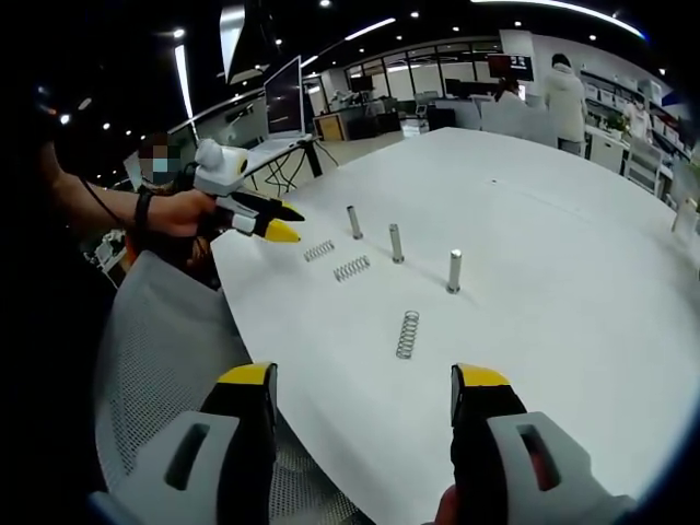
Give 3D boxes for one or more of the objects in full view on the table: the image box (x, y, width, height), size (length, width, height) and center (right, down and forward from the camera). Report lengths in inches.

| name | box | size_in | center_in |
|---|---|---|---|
| metal pin | [446, 249, 16, 45] | [0.5, 0.4, 2.2] | [4.6, 0.5, 9.6] |

